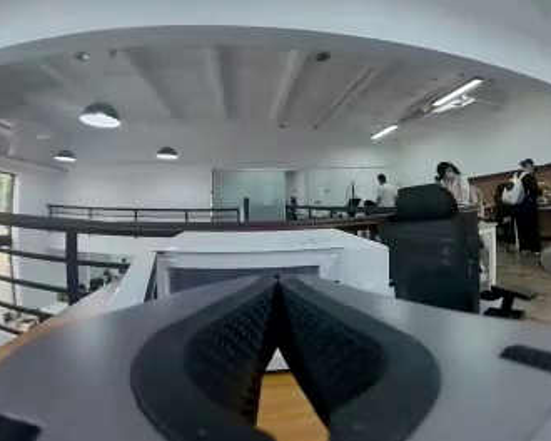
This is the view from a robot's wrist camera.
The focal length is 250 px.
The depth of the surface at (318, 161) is 5.4 meters.
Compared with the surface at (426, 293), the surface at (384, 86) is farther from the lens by 2.7 meters.
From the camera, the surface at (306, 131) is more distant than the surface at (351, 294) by 5.3 meters.
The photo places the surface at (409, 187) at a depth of 1.2 meters.
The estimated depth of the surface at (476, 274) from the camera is 1.1 meters.
